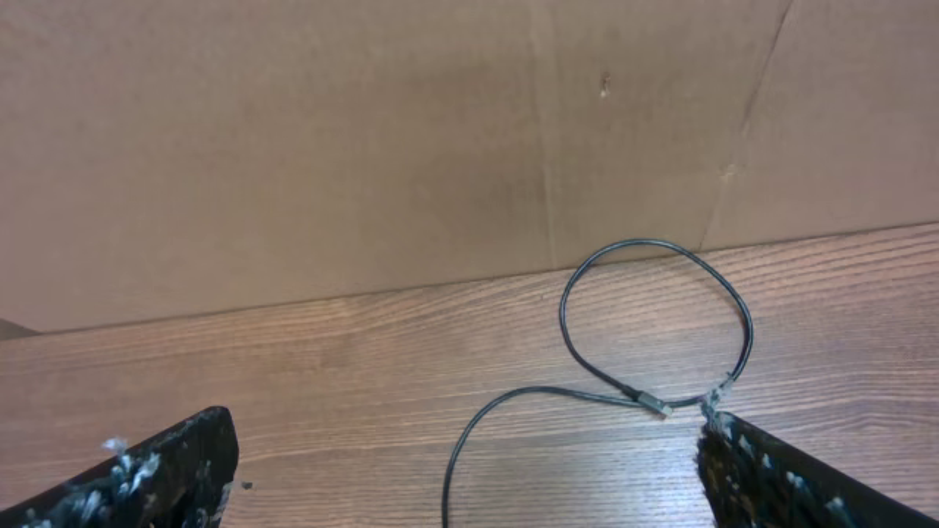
| fingertips to the plain brown board located at (837,175) along approach axis (centimeters) | 31 |
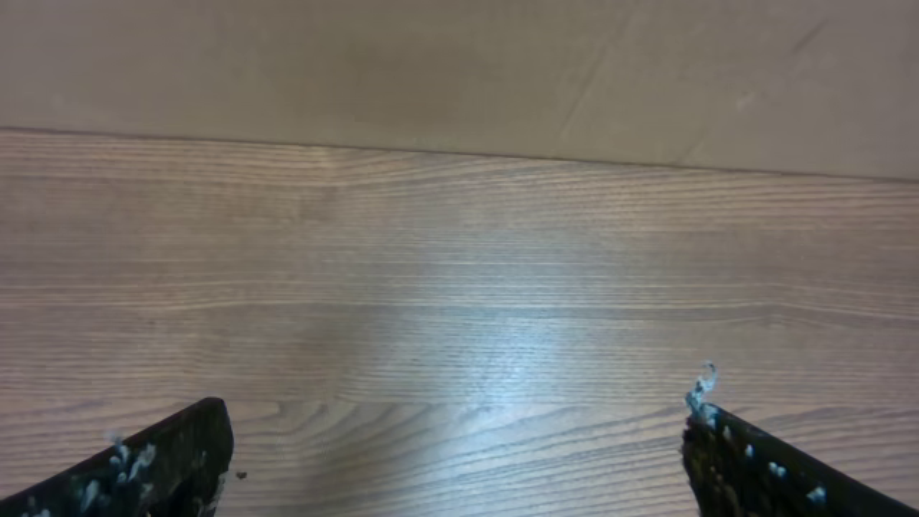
| fingertips to the plain brown board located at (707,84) along approach axis (centimeters) | 35 |
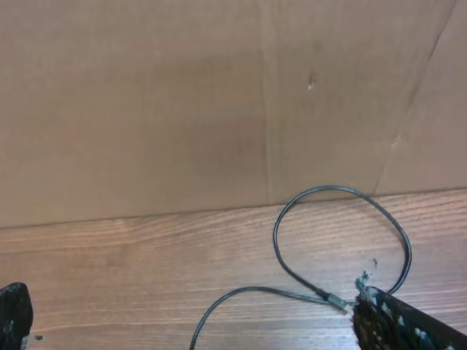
| fingertips to the plain brown board located at (456,149) along approach axis (centimeters) | 29 |
